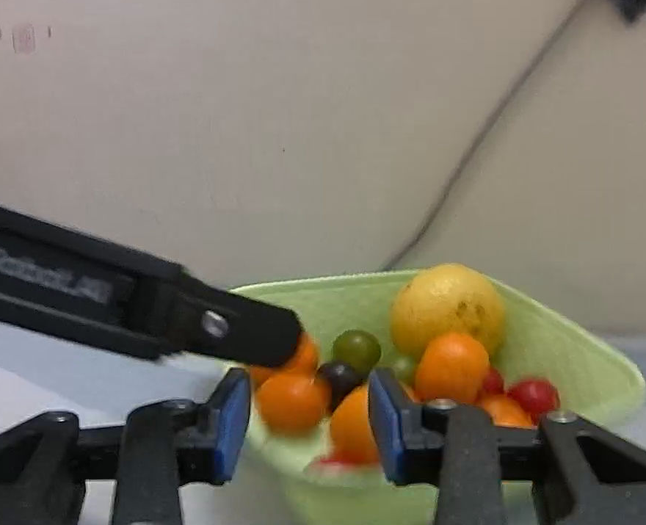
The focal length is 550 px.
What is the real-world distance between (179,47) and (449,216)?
245 mm

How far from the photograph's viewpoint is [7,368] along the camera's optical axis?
0.946 ft

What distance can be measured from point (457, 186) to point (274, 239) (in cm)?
14.9

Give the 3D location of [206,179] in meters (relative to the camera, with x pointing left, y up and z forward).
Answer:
(0.094, 0.067, 0.433)

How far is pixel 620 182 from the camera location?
32.9 cm

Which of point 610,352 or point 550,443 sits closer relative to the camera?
point 550,443

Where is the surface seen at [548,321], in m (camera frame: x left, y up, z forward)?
(-0.125, -0.033, 0.282)

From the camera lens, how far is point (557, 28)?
12.09 inches

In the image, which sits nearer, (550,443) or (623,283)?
(550,443)

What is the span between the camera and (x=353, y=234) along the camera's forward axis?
0.409 m

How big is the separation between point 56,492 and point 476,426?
2.71 inches

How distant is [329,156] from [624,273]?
23.2 centimetres

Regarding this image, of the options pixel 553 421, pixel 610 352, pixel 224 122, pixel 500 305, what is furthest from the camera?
pixel 224 122

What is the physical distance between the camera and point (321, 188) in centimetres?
40.4

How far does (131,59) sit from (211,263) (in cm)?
18.8

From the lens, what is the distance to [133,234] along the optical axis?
477mm

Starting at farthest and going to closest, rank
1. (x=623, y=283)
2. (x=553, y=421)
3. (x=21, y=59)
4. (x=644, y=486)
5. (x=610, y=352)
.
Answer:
(x=21, y=59)
(x=623, y=283)
(x=610, y=352)
(x=553, y=421)
(x=644, y=486)

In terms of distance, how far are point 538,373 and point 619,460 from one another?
0.221 meters

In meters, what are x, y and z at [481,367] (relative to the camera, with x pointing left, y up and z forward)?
(-0.070, -0.046, 0.229)

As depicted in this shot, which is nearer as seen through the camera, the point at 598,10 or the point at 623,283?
the point at 598,10

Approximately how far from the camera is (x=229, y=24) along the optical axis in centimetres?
37.8

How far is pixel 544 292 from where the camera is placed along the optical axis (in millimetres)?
375

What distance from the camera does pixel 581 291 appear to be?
36.4 centimetres
